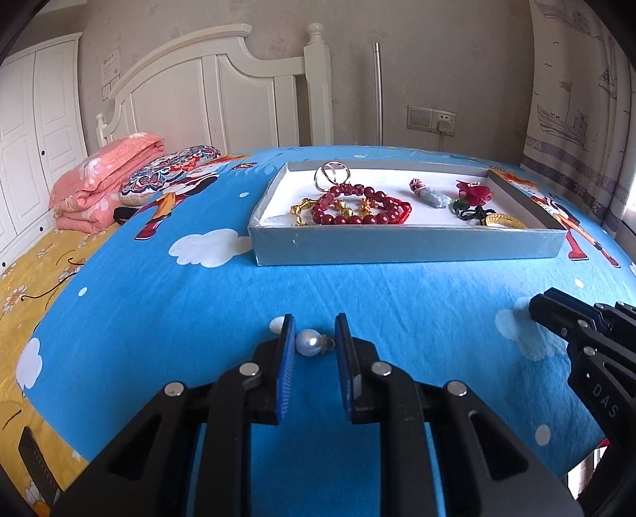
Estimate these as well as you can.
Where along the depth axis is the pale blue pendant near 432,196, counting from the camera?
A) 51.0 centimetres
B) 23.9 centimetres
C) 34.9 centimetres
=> B)
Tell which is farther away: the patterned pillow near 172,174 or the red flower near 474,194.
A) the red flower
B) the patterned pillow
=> B)
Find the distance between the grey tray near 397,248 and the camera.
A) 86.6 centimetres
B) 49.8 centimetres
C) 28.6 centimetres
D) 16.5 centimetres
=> D)
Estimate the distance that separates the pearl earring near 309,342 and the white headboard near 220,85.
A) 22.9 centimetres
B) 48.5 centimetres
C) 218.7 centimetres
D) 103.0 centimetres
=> D)
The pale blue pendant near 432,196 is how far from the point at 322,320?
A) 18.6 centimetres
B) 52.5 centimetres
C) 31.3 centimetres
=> A)
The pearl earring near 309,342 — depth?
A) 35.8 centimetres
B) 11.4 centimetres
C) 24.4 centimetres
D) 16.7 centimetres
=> B)
